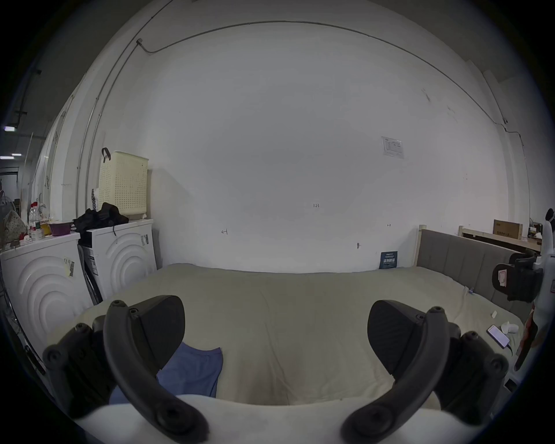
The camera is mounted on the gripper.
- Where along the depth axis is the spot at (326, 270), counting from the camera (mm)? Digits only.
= 1144
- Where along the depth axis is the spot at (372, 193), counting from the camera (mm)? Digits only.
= 1086
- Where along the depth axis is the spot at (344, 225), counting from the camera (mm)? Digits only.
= 1113
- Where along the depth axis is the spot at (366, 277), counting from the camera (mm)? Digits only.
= 973
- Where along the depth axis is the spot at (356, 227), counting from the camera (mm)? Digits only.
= 1114
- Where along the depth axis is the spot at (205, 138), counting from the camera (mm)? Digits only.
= 1073
